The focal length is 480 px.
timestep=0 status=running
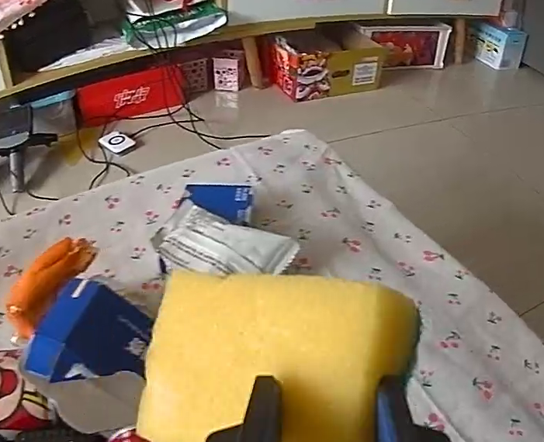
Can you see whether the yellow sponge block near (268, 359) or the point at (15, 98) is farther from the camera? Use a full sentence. In terms of distance to the camera, between the yellow sponge block near (268, 359) and the point at (15, 98) the larger belongs to the point at (15, 98).
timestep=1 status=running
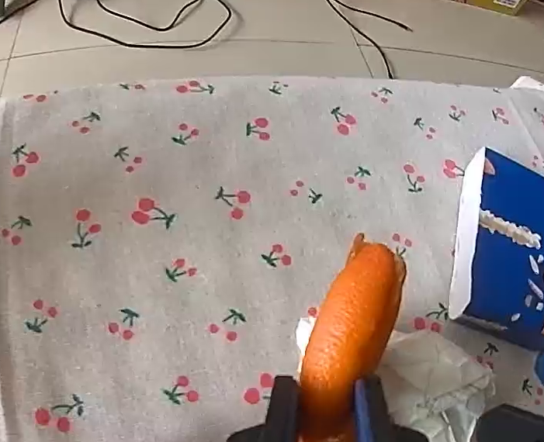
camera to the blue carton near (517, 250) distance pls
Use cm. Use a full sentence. The blue carton near (517, 250) is at a depth of 19.7 cm.
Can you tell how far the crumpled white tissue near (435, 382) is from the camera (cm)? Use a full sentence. The crumpled white tissue near (435, 382) has a depth from the camera of 13.8 cm.
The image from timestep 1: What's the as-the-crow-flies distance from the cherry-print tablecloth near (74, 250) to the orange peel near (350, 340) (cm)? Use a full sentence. From the cherry-print tablecloth near (74, 250) to the orange peel near (350, 340) it is 11.9 cm.
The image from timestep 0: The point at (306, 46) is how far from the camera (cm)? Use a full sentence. The point at (306, 46) sits 129.3 cm from the camera.
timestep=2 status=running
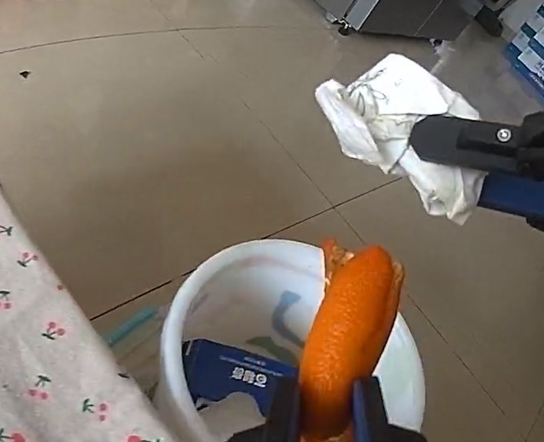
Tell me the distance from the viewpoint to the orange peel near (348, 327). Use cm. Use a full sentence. In this image, the depth of the orange peel near (348, 327) is roughly 12.1 cm.
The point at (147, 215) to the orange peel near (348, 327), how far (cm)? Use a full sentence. The point at (147, 215) and the orange peel near (348, 327) are 63.1 cm apart.
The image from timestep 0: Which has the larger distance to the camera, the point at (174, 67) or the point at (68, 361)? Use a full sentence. Out of the point at (174, 67) and the point at (68, 361), the one further from the camera is the point at (174, 67).
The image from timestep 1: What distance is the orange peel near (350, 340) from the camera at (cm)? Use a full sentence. The estimated depth of the orange peel near (350, 340) from the camera is 11.9 cm.
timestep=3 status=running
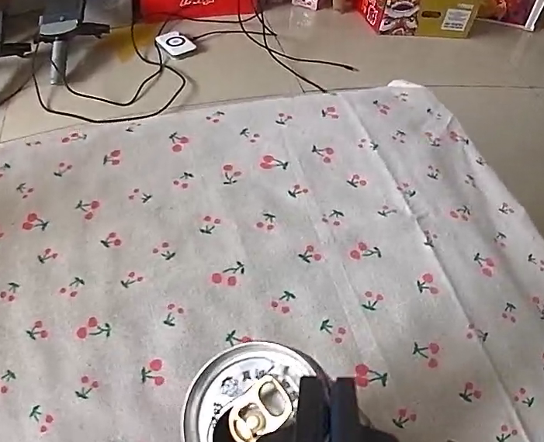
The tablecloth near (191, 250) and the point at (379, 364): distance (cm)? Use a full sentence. distance from the tablecloth near (191, 250) to the point at (379, 364) is roughly 12.1 cm
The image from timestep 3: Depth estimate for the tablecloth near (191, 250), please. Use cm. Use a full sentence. The tablecloth near (191, 250) appears at a camera distance of 26.8 cm.
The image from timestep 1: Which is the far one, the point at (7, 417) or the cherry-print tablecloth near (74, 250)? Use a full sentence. Ranking the point at (7, 417) and the cherry-print tablecloth near (74, 250) by depth, the farther comes out as the cherry-print tablecloth near (74, 250).
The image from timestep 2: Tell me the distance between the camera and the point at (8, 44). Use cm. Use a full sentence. Seen from the camera, the point at (8, 44) lies at a depth of 81.6 cm.
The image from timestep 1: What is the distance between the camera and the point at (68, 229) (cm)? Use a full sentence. Looking through the camera, the point at (68, 229) is about 18.5 cm away.
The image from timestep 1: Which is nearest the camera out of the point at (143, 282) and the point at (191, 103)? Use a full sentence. Depth-wise, of the point at (143, 282) and the point at (191, 103), the nearer is the point at (143, 282).
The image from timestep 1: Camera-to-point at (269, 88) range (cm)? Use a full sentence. The camera's distance to the point at (269, 88) comes out to 24.5 cm.
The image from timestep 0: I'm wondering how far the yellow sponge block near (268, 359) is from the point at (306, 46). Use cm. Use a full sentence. A straight line from the point at (306, 46) to the yellow sponge block near (268, 359) would be 129.0 cm long.
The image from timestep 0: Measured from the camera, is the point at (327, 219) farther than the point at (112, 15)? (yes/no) No.
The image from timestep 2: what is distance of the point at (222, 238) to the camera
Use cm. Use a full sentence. The photo places the point at (222, 238) at a depth of 75.1 cm.
